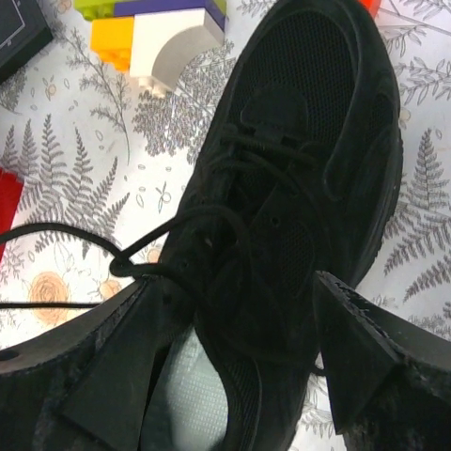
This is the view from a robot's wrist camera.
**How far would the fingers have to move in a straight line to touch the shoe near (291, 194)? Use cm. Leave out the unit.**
4.5

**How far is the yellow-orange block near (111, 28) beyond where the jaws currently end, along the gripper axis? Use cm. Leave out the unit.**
18.0

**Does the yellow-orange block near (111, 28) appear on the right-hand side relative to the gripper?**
no

